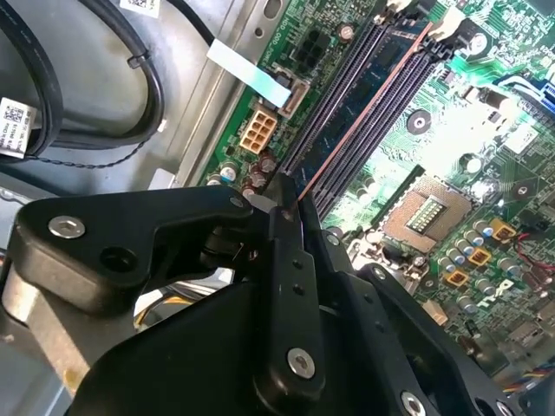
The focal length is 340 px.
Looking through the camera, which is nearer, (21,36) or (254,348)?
(254,348)

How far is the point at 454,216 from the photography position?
7.50 inches

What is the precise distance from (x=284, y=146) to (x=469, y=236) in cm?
12.1

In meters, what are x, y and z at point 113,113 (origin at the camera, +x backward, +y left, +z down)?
(-0.174, 0.084, -0.048)

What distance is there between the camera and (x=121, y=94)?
0.556 ft

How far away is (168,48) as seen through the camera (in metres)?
0.160

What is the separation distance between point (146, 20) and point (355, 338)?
0.516ft

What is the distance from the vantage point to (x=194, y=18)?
5.41 inches

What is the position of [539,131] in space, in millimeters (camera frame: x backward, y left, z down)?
(-170, -132, -38)

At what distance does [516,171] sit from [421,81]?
0.078m

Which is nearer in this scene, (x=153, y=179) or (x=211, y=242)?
(x=211, y=242)

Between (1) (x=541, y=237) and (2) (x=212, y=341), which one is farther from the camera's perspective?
(1) (x=541, y=237)

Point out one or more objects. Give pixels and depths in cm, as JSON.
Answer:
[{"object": "ram", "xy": [365, 104], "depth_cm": 13.6}]

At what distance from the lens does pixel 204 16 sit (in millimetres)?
153

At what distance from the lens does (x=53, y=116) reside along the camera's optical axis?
14.6 centimetres

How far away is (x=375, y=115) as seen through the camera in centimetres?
15.8

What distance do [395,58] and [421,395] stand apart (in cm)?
11.7

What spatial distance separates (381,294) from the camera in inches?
4.17
